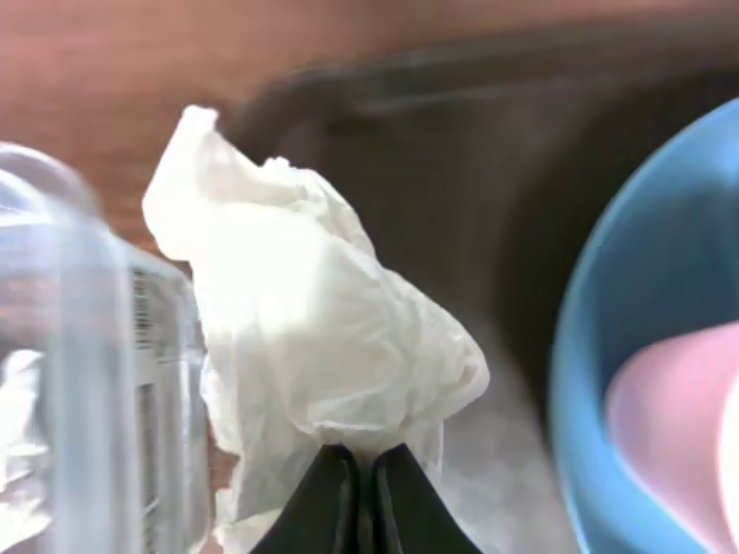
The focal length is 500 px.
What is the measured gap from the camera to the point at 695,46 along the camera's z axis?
20.0cm

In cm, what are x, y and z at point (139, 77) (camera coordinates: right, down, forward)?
(-9.6, -8.3, 20.6)

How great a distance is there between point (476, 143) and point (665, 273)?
0.279 feet

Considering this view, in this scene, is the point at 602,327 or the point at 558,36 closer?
the point at 602,327

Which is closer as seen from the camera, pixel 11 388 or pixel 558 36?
pixel 11 388

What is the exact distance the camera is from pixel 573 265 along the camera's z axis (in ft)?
0.625

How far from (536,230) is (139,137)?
0.164 metres

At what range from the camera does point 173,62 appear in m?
0.207

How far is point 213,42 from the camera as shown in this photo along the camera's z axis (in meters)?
0.208

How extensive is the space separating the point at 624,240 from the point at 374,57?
0.120 metres

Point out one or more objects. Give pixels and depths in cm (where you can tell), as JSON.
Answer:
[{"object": "crumpled white tissue", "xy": [311, 339]}, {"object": "clear tub", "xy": [3, 310]}, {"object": "dark-blue plate", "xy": [664, 310], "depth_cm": 18.6}]

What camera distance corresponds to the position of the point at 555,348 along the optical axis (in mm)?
186

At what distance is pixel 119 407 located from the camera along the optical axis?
0.381 feet

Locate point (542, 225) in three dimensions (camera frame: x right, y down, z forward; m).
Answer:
(0.066, -0.020, 0.192)

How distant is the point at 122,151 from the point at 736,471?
0.221 metres

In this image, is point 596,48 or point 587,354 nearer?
point 587,354

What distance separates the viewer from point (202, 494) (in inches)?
6.59

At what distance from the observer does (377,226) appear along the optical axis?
0.193m
